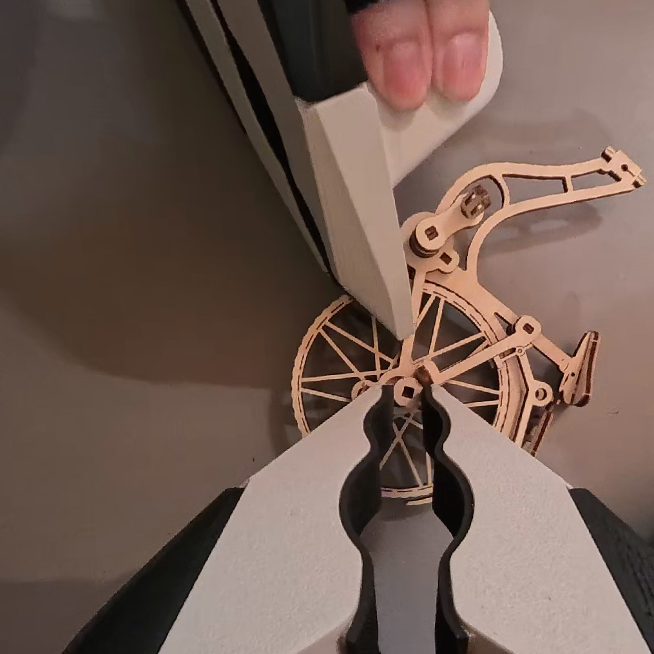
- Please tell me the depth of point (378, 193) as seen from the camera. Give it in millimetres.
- ~128 mm
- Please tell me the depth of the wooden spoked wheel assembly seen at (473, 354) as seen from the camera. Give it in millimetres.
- ~154 mm
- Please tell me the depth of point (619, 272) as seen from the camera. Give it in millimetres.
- ~165 mm
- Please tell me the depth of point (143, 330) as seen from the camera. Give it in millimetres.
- ~185 mm
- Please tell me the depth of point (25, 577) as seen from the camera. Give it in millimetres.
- ~176 mm
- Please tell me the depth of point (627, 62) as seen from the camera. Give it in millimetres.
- ~177 mm
